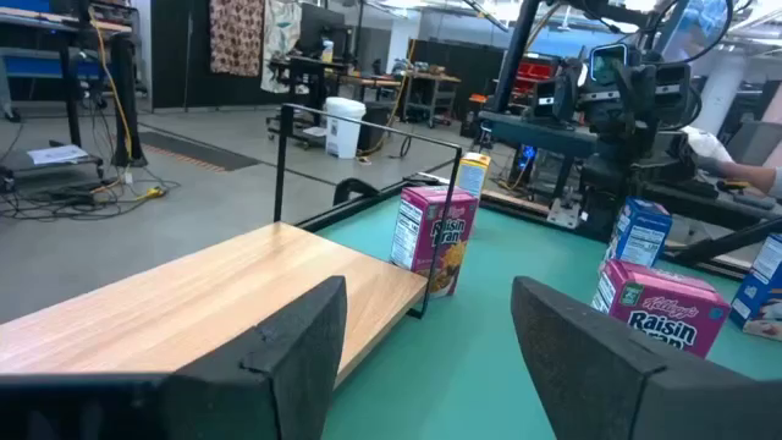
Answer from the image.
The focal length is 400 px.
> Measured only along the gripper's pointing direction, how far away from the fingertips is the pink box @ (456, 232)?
298 mm.
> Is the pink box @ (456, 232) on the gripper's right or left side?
Right.
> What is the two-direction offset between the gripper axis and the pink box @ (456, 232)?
55 mm to the right, then 97 mm down.
